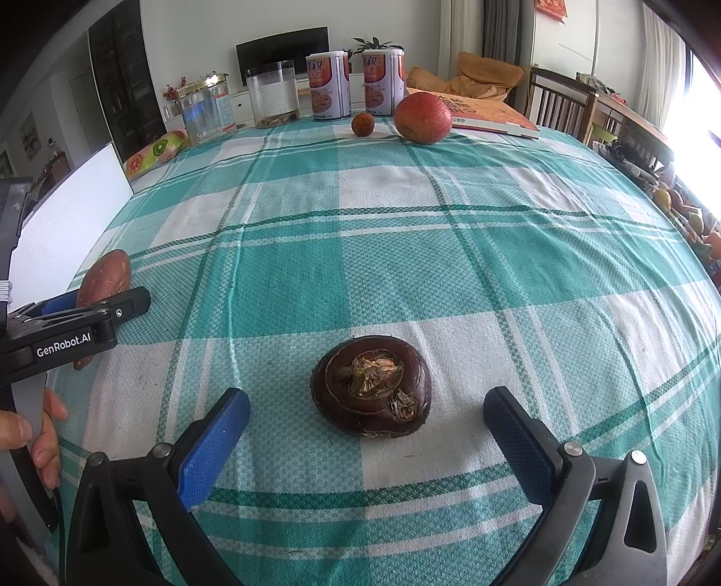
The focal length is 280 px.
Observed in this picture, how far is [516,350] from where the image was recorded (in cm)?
12.2

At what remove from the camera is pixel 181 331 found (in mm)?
135

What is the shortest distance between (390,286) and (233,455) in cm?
11.5

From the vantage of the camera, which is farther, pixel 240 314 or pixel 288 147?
pixel 288 147

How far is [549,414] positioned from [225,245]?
22.1 centimetres

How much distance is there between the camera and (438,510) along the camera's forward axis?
0.082 meters

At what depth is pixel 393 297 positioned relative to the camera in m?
0.145

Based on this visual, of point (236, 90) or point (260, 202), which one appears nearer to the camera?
point (260, 202)

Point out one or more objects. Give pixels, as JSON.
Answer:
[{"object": "dark water chestnut", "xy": [371, 390]}]

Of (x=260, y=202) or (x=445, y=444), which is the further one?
(x=260, y=202)

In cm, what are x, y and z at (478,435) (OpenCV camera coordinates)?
(4.7, 5.2, 10.0)

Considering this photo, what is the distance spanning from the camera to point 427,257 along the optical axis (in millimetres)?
162

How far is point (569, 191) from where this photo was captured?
0.725ft

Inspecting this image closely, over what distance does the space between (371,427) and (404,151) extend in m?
0.278

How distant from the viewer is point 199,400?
111 mm

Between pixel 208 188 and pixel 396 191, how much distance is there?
200mm

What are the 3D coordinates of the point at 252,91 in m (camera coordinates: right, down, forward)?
(-0.185, -0.360, 0.324)

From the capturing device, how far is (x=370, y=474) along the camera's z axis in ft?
0.304
